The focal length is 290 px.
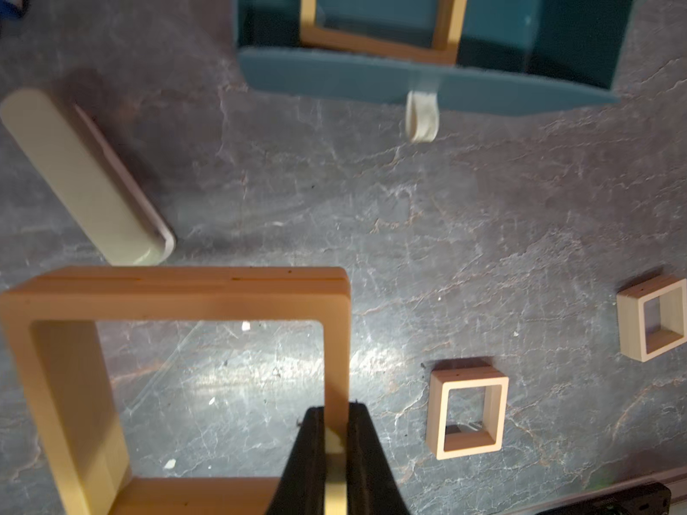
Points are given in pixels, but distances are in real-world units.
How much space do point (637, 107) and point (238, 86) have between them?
0.386 metres

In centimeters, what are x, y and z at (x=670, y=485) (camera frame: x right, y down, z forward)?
(41.6, 27.2, 38.1)

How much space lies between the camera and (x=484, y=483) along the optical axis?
0.308 m

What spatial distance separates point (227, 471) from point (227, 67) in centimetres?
29.3

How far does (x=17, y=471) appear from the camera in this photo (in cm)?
19.6

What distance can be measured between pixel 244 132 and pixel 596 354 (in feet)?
1.356

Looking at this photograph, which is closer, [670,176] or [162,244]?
[162,244]

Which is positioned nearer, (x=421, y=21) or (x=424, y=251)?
(x=421, y=21)

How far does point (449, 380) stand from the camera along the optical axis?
0.263 metres

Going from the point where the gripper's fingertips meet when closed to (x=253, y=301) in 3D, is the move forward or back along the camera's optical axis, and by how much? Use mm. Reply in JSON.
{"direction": "back", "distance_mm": 22}

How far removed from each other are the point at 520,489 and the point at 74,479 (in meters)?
0.402

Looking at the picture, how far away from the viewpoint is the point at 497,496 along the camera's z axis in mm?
315

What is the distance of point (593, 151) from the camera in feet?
0.959

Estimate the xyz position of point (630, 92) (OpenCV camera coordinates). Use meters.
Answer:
(0.286, -0.154, 0.295)

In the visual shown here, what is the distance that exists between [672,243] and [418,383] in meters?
0.332

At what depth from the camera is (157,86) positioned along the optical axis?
19.2cm

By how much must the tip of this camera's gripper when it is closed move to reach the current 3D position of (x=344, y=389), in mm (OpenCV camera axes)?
(3, -15, -14)

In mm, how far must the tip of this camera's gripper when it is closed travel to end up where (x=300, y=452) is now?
25

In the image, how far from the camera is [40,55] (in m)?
0.174

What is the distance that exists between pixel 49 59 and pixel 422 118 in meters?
0.233

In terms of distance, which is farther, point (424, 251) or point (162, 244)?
point (424, 251)

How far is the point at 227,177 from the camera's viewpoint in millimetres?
210

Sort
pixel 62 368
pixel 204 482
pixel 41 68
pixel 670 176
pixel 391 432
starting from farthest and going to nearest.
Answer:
pixel 670 176, pixel 391 432, pixel 41 68, pixel 204 482, pixel 62 368

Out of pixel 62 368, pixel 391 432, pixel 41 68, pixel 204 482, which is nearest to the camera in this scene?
pixel 62 368

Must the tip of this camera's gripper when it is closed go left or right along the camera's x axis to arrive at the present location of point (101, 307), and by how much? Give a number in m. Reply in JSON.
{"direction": "left", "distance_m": 0.059}

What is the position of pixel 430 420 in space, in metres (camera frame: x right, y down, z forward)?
(0.081, 0.145, 0.277)

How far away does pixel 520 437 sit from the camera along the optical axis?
31.3 centimetres
